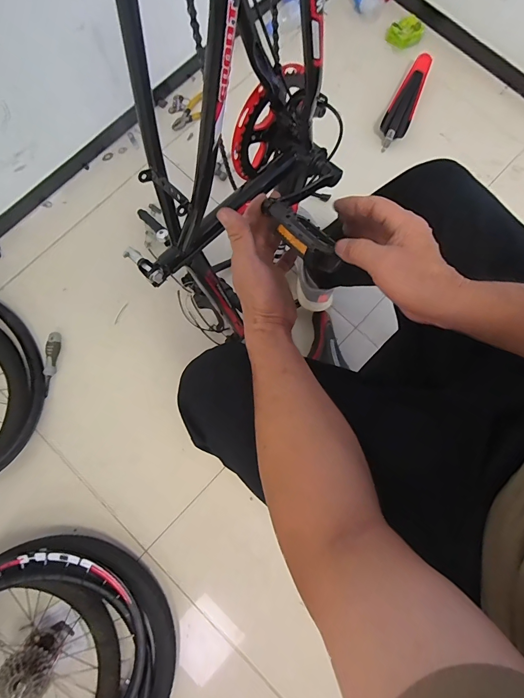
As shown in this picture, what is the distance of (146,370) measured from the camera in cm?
97.2

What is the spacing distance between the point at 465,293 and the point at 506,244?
0.611ft

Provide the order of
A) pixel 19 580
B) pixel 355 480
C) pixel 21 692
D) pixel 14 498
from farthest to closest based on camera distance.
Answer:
pixel 14 498 > pixel 19 580 > pixel 21 692 > pixel 355 480

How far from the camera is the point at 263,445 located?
1.038 feet

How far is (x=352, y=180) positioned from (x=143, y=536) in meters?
1.207

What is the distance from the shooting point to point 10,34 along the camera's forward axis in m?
0.714

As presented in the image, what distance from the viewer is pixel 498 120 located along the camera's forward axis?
1.102m

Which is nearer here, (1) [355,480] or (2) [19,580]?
(1) [355,480]

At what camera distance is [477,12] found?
1039mm

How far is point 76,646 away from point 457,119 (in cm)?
179.0

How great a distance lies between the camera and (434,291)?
31.2 centimetres

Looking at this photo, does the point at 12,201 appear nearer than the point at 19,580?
No

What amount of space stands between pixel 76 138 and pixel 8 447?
0.826 metres

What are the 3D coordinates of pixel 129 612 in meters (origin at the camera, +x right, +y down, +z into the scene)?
(-0.314, 0.621, 0.822)

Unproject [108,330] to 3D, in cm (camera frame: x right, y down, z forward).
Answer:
(-42.1, -5.2, 95.5)

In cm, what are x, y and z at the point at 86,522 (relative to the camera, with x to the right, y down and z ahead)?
(-43.5, 43.0, 86.5)

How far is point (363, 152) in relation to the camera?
1.090 meters

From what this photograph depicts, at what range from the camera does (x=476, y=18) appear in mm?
1052

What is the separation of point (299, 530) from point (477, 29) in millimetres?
1516

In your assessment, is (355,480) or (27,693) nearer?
(355,480)

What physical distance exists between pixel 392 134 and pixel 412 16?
1.456 ft

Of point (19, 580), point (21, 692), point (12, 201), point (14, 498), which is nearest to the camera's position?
point (21, 692)

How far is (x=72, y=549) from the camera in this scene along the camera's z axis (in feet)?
2.621
